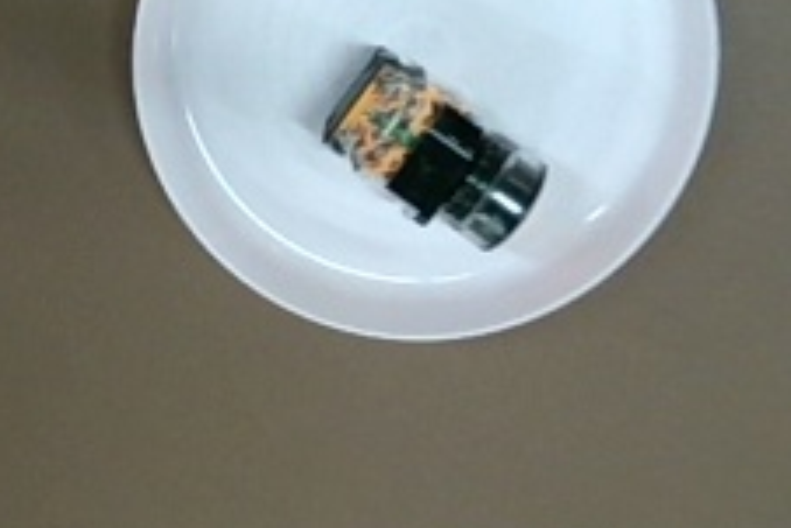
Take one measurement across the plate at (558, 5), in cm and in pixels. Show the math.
True size ≈ 18.5 cm
Edge pixels: (134, 55), (715, 55)
Apparent size = 715 - 134 = 581 px
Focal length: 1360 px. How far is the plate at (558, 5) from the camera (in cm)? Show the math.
Distance from the camera = focal length · true size / apparent size = 1360 · 18.5 / 581 = 43.3 cm
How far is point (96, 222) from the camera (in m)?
0.47
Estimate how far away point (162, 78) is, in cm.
44.3
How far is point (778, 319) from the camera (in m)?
0.46
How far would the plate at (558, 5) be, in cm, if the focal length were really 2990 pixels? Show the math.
Distance from the camera = focal length · true size / apparent size = 2990 · 18.5 / 581 = 95.2 cm
